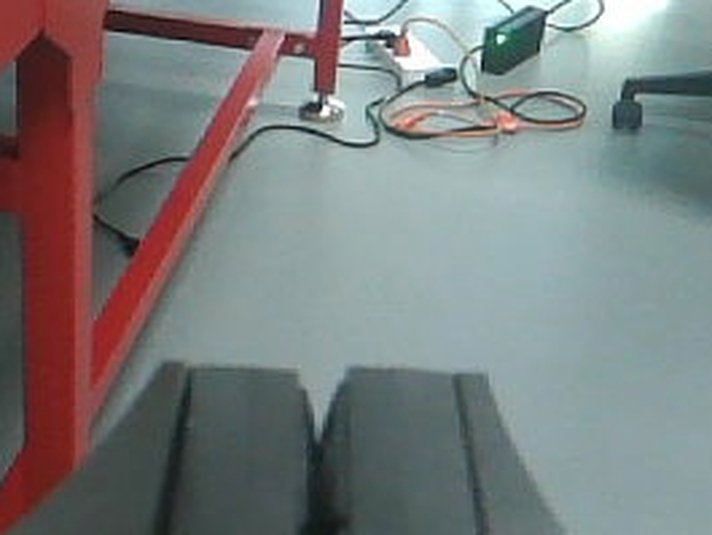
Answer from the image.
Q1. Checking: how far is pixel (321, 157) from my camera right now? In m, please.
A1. 2.193 m

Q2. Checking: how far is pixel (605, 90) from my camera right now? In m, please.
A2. 2.538 m

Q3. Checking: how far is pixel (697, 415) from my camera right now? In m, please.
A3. 1.651 m

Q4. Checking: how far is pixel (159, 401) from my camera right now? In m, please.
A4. 0.112 m

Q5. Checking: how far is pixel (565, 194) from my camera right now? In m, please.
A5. 2.140 m

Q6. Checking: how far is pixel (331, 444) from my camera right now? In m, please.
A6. 0.107 m

